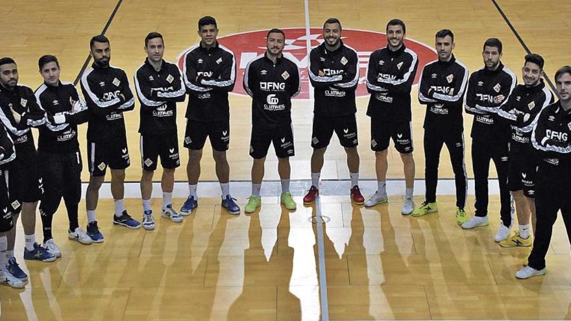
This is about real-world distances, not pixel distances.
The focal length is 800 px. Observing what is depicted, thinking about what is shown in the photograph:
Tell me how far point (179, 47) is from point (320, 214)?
5.64 metres

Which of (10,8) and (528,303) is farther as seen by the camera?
(10,8)

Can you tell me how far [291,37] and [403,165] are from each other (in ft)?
15.7

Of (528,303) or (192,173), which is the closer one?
(528,303)

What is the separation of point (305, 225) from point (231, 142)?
2.29 meters

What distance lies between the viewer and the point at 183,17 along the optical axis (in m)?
14.4

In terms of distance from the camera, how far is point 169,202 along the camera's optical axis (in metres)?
8.25

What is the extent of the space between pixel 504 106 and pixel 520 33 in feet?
21.7

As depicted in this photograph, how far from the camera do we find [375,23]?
14.1 meters

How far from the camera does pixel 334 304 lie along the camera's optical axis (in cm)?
673

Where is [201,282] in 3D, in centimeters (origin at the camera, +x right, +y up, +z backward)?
(-74, -108, -707)

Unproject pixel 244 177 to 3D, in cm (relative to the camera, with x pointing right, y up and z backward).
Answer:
(-47, -19, -913)

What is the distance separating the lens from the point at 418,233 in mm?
7883

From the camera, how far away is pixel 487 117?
7477 mm

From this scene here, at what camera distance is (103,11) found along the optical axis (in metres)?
14.8

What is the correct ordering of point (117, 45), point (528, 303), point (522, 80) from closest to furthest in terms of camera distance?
point (528, 303), point (522, 80), point (117, 45)

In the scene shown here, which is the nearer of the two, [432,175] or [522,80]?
[432,175]

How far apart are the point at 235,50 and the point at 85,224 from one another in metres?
5.37

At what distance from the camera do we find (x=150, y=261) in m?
7.42

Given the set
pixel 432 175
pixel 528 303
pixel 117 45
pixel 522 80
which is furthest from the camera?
pixel 117 45

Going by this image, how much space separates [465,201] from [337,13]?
7279 mm

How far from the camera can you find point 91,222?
7805 millimetres

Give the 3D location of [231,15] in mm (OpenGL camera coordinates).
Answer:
(-970, 2623, -14523)
